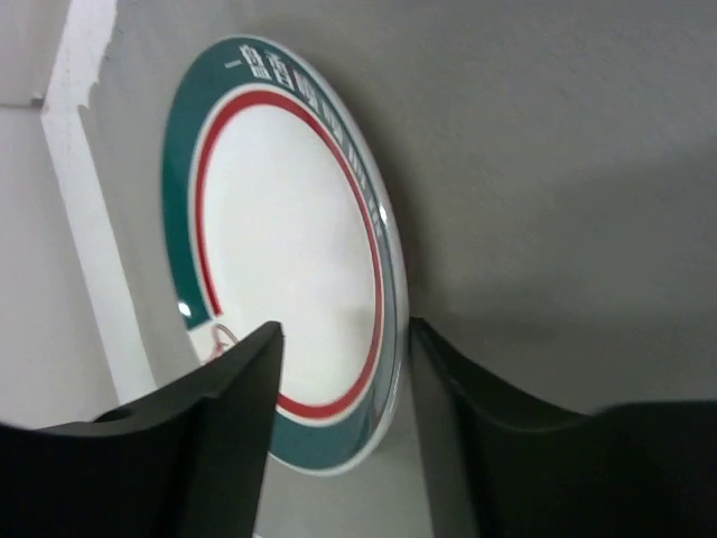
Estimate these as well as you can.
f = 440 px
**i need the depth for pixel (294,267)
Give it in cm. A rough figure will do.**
~21 centimeters

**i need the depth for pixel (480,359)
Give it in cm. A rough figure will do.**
~15 centimeters

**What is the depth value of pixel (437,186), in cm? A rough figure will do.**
~15 centimeters

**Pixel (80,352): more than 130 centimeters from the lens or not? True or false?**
false

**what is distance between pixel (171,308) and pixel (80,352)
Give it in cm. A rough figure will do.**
~40 centimeters

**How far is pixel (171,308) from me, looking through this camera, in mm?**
~379 millimeters

